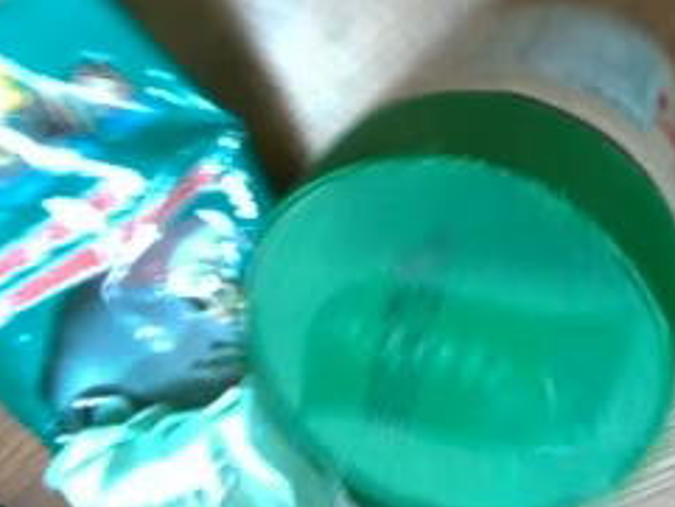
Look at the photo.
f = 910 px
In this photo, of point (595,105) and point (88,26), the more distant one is point (88,26).
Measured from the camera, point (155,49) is 207 millimeters away.
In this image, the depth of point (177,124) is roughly 217 millimeters.
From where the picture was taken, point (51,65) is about 215 millimeters away.
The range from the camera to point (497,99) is 131 millimeters.
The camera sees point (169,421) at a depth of 243 millimeters.
